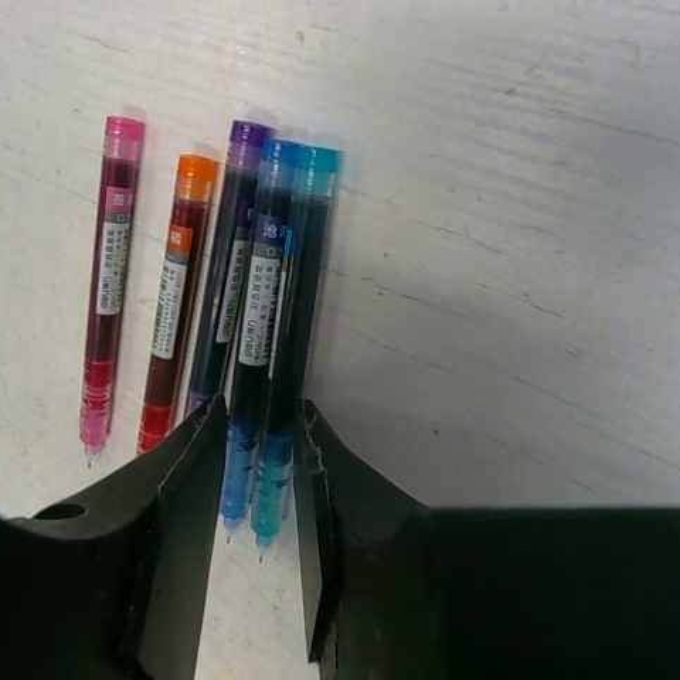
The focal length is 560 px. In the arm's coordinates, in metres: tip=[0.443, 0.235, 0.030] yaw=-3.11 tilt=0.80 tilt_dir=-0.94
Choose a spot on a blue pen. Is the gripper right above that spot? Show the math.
Blue pen: pixel (279, 155)
Spot straight below the gripper: (267, 405)
Offset right in the picture ≈ 0.005 m
Offset up in the picture ≈ 0.066 m
Picture right, in the arm's axes = (cos(yaw), sin(yaw)) = (cos(-3.11), sin(-3.11)) = (-1.000, -0.032)
Picture up, in the arm's axes = (-sin(yaw), cos(yaw)) = (0.032, -1.000)
Move = offset right · picture right + offset up · picture up = 0.005 · (-1.000, -0.032) + 0.066 · (0.032, -1.000) = (-0.003, -0.066) m
Goal = tip + move = (0.443, 0.235) + (-0.003, -0.066) = (0.440, 0.169) m
Distance to move = √((-0.003)² + (-0.066)²) = 0.066 m
Lined up (within 0.02 m)? 0.066 ≥ 0.02, so no
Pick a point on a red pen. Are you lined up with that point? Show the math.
Red pen: pixel (122, 145)
Spot straight below the gripper: (267, 405)
Offset right in the picture ≈ -0.046 m
Offset up in the picture ≈ 0.070 m
Picture right, in the arm's axes = (cos(yaw), sin(yaw)) = (cos(-3.11), sin(-3.11)) = (-1.000, -0.032)
Picture up, in the arm's axes = (-sin(yaw), cos(yaw)) = (0.032, -1.000)
Move = offset right · picture right + offset up · picture up = -0.046 · (-1.000, -0.032) + 0.070 · (0.032, -1.000) = (0.048, -0.069) m
Goal = tip + move = (0.443, 0.235) + (0.048, -0.069) = (0.491, 0.166) m
Distance to move = √(0.048² + (-0.069)²) = 0.084 m
Lined up (within 0.02 m)? 0.084 ≥ 0.02, so no
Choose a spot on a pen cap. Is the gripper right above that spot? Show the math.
Pen cap: pixel (248, 135)
Spot straight below the gripper: (267, 405)
Offset right in the picture ≈ -0.003 m
Offset up in the picture ≈ 0.070 m
Picture right, in the arm's axes = (cos(yaw), sin(yaw)) = (cos(-3.11), sin(-3.11)) = (-1.000, -0.032)
Picture up, in the arm's axes = (-sin(yaw), cos(yaw)) = (0.032, -1.000)
Move = offset right · picture right + offset up · picture up = -0.003 · (-1.000, -0.032) + 0.070 · (0.032, -1.000) = (0.005, -0.070) m
Goal = tip + move = (0.443, 0.235) + (0.005, -0.070) = (0.448, 0.165) m
Distance to move = √(0.005² + (-0.070)²) = 0.070 m
Lined up (within 0.02 m)? 0.070 ≥ 0.02, so no
